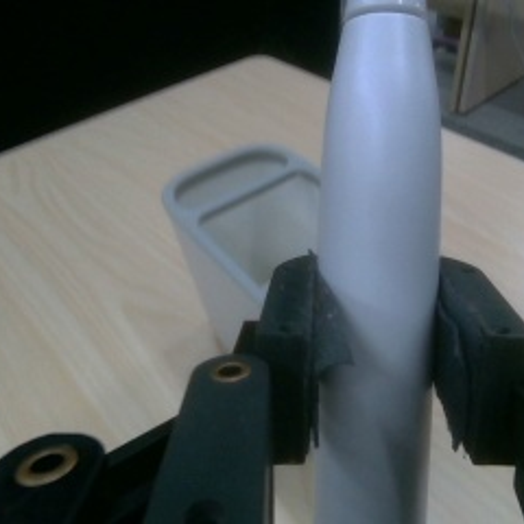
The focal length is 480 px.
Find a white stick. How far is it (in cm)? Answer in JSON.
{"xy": [383, 140], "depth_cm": 8.7}
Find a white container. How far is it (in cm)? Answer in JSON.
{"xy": [241, 201], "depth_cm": 24.7}
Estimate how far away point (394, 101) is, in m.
0.09
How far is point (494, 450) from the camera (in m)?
0.07
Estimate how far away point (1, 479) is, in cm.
5.3
